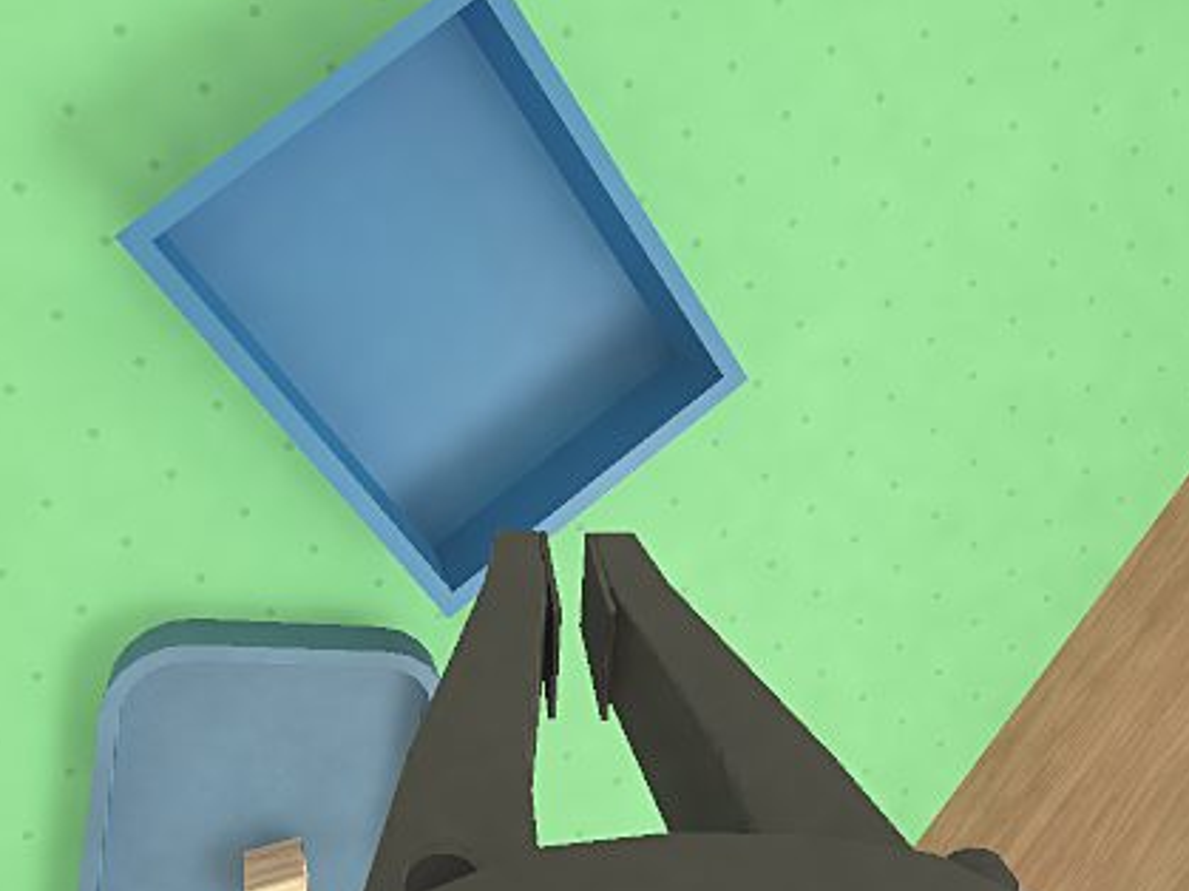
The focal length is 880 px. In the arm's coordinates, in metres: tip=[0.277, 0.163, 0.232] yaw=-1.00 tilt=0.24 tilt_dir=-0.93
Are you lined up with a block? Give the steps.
Block: pixel (276, 889)
Where the gripper would land: (382, 331)
Error right in the image ≈ -0.044 m
Error up in the image ≈ -0.215 m
Image right, in the arm's axes = (cos(yaw), sin(yaw)) = (cos(-1.00), sin(-1.00)) = (0.540, -0.841)
Image up, in the arm's axes = (-sin(yaw), cos(yaw)) = (0.841, 0.540)
Move = error right * image right + error up * image up = -0.044 * (0.540, -0.841) + (-0.215) * (0.841, 0.540) = (-0.205, -0.079) m
Target = tip + move = (0.277, 0.163) + (-0.205, -0.079) = (0.072, 0.084) m
Length of the move = sqrt((-0.205)^2 + (-0.079)^2) = 0.220 m
Lined up (within 0.02 m)? 0.220 >= 0.02, so no
